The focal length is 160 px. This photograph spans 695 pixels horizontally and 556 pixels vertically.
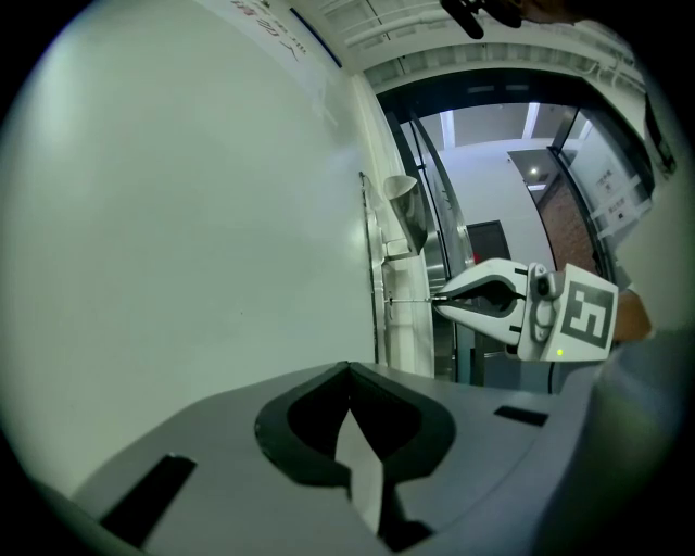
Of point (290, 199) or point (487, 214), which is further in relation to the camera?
point (487, 214)

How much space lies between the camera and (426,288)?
12.43 inches

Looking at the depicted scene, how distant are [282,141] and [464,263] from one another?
61.9 cm

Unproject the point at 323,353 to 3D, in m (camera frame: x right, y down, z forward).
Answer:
(-0.016, 0.053, 0.108)

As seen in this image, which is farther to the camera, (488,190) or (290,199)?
(488,190)

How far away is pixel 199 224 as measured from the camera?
0.053 metres

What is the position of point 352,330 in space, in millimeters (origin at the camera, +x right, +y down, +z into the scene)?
(6, 49, 146)

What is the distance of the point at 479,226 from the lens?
2551mm

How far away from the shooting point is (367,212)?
0.215 metres

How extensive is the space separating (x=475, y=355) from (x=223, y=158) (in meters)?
0.697

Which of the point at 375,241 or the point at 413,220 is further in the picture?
the point at 375,241

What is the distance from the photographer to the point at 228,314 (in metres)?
0.060

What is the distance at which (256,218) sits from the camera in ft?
0.258

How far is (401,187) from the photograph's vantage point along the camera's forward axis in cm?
10.1

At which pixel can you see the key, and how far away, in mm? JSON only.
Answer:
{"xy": [412, 300], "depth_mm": 256}

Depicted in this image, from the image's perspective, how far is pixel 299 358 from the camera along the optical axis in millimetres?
90

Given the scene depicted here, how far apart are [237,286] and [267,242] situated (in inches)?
1.17

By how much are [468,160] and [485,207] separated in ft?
4.350
